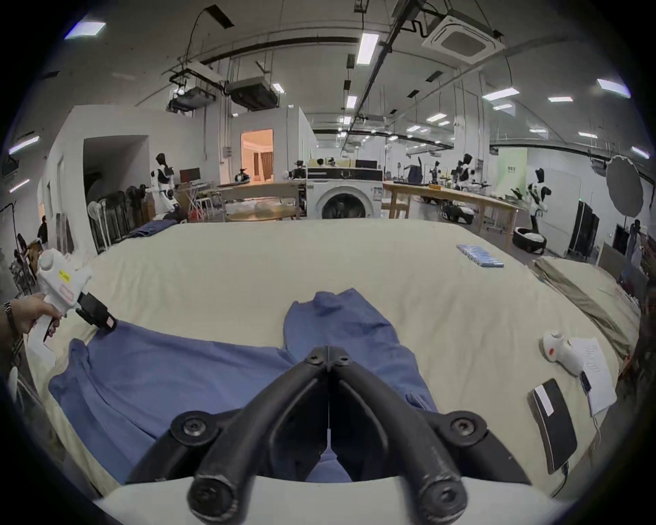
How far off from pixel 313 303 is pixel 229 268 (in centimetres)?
28.5

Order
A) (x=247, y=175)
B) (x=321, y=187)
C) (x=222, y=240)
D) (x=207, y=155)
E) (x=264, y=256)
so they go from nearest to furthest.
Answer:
(x=264, y=256) < (x=222, y=240) < (x=321, y=187) < (x=247, y=175) < (x=207, y=155)

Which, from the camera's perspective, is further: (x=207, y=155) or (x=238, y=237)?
(x=207, y=155)

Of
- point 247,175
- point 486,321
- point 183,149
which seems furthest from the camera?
point 183,149

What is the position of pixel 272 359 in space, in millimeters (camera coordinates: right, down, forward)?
(-81, 141, 255)

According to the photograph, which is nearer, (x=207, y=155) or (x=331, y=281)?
(x=331, y=281)

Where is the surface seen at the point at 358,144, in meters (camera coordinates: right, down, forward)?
(1.242, -4.778, 6.909)

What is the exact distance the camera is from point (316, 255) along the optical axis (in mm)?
575

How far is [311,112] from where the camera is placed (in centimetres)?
661.0

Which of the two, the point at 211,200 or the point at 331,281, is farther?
the point at 211,200

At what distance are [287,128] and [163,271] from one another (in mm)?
6421

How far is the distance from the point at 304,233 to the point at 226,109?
679.0 cm

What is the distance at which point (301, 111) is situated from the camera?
521.6 centimetres

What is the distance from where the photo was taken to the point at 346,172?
4.431 ft

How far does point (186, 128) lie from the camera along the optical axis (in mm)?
3795

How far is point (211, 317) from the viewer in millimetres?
322

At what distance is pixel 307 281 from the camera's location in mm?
445

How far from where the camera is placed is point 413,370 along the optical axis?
0.735ft

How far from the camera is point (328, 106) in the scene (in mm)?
6446

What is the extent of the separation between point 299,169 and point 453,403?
116.94 inches

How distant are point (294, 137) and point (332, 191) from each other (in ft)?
17.475

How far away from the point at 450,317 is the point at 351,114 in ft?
29.361

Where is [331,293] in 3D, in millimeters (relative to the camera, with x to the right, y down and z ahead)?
(7, 63, 391)
